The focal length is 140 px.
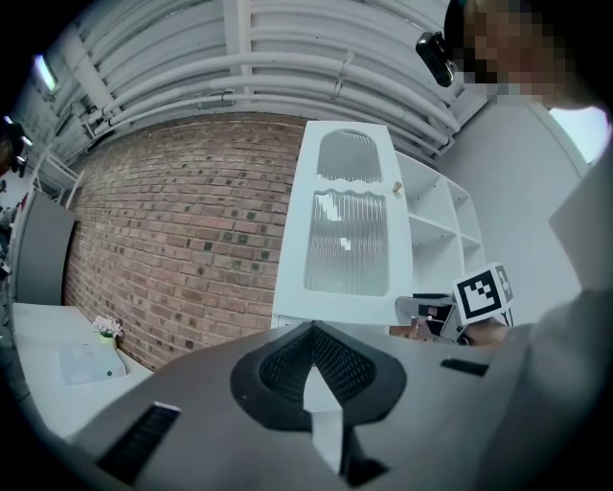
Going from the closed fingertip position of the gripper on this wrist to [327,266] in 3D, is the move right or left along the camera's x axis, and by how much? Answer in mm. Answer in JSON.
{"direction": "right", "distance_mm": 35}

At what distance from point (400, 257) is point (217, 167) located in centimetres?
94.5

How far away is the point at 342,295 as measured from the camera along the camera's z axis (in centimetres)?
29.6

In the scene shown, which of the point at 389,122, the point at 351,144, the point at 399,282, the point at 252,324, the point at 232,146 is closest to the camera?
the point at 399,282

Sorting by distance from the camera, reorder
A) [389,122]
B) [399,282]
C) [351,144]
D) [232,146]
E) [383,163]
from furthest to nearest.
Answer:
1. [389,122]
2. [232,146]
3. [351,144]
4. [383,163]
5. [399,282]

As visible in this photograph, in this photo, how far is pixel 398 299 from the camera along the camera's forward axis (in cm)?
25.9

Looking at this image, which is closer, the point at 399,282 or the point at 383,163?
the point at 399,282

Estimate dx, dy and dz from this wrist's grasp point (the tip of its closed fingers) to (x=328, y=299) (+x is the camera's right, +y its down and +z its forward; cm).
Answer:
(3.4, 6.1, 18.7)

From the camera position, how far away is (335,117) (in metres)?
0.900

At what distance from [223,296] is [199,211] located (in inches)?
17.06

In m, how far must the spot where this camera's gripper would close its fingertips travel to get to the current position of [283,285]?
0.203

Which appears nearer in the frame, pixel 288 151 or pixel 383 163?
pixel 383 163

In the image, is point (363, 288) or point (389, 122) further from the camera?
point (389, 122)

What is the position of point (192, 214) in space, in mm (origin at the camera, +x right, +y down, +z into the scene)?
(-582, -160, 603)

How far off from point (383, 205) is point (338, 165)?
170 millimetres

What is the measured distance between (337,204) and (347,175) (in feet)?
0.295

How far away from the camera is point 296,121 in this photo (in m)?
0.864

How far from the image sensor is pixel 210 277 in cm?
55.4

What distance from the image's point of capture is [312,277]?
1.043ft

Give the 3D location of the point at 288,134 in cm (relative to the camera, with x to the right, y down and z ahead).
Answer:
(-12.9, -73.5, 81.2)

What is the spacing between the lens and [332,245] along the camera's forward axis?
13.37 inches

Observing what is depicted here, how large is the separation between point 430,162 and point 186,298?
2.095 metres

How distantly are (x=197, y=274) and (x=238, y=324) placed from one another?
0.937ft

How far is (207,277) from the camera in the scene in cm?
55.2

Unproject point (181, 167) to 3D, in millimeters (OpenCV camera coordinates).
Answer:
(-777, -484, 652)

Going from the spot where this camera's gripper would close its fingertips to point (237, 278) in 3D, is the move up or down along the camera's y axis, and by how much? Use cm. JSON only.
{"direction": "down", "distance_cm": 8.5}

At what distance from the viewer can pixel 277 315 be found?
0.948 ft
